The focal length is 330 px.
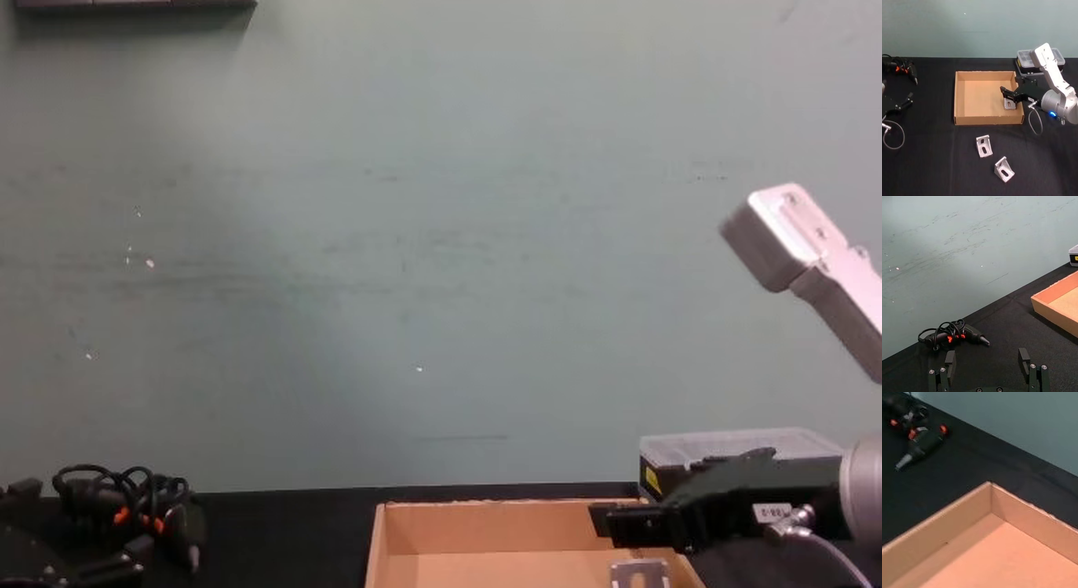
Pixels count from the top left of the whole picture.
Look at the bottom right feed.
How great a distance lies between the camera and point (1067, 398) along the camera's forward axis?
0.693m

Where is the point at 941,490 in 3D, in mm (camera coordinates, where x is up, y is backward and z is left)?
(-1, -405, 45)

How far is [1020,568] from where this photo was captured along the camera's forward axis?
307 mm

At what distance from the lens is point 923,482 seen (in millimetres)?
418

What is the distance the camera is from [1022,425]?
829 millimetres

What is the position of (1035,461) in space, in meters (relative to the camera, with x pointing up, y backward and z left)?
(0.040, -0.452, -0.078)

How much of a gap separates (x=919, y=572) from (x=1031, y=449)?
1.958ft

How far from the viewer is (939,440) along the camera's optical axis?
475mm

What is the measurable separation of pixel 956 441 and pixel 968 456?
4.2 centimetres

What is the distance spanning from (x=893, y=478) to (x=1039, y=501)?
0.182 metres

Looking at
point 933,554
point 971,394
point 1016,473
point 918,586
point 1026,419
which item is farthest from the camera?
point 971,394

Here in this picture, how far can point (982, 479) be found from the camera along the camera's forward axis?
422 mm

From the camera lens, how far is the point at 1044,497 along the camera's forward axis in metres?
0.392

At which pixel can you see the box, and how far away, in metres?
(892,562), 0.287 metres

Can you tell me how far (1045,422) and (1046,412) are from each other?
0.087 ft

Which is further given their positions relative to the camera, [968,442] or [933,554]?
[968,442]

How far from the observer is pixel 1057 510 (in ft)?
1.228

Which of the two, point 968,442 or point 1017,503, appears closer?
point 1017,503
